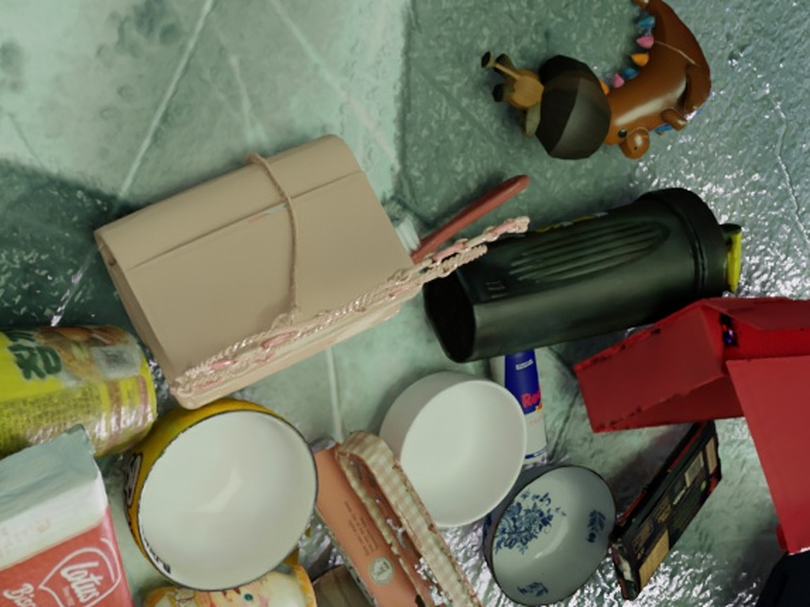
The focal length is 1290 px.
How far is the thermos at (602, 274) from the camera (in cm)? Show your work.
Edges: (430, 328), (740, 228)
True size parallel to the image plane ≈ 22.0 cm
Size in pixels = √((740 - 430)² + (328 - 228)²) = 326 px
Depth = focal length · true size / size in pixels = 1290 · 22.0 / 326 = 87.1 cm
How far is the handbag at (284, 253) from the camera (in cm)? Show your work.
Edges: (166, 384), (528, 217)
True size parallel to the image plane ≈ 21.3 cm
Size in pixels = √((528 - 166)² + (384 - 217)²) = 399 px
Depth = focal length · true size / size in pixels = 1290 · 21.3 / 399 = 68.9 cm
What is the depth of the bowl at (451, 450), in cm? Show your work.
Edges: (417, 379), (498, 505)
True size parallel to the image plane ≈ 10.2 cm
Size in pixels = √((498 - 417)² + (505 - 379)²) = 150 px
Depth = focal length · true size / size in pixels = 1290 · 10.2 / 150 = 87.7 cm
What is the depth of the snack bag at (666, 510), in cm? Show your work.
Edges: (716, 431), (615, 574)
True size parallel to the image plane ≈ 13.8 cm
Size in pixels = √((716 - 615)² + (574 - 431)²) = 175 px
Depth = focal length · true size / size in pixels = 1290 · 13.8 / 175 = 101.7 cm
